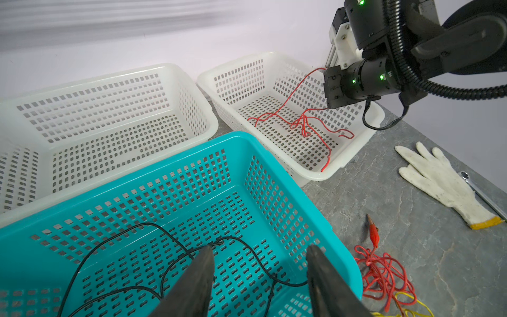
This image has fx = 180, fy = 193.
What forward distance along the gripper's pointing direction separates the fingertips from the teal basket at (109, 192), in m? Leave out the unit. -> 0.13
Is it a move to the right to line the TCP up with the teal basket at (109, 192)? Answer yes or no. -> No
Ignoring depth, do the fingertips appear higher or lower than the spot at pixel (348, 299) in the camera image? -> Higher
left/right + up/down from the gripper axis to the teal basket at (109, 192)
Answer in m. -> left by 0.19; down by 0.06
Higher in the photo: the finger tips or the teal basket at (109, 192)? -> The teal basket at (109, 192)
